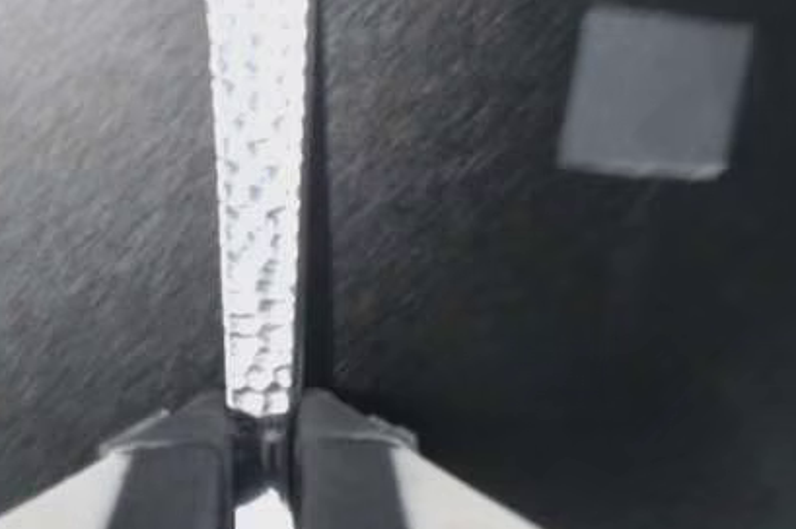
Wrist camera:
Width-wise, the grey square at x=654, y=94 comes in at 17 millimeters.
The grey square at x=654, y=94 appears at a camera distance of 128 millimeters.
